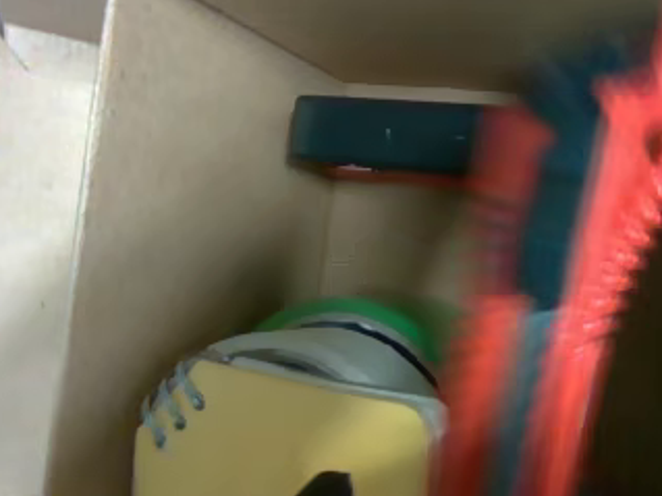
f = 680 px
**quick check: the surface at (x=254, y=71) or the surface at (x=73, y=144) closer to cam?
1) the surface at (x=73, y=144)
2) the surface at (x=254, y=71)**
2

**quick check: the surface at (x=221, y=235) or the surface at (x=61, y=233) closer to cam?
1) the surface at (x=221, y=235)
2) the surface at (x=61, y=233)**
1

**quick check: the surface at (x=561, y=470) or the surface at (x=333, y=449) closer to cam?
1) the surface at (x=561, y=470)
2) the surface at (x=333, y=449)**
1

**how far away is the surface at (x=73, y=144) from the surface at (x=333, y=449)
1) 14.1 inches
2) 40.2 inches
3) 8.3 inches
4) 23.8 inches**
3

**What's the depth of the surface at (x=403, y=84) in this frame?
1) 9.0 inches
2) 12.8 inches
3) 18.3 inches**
1

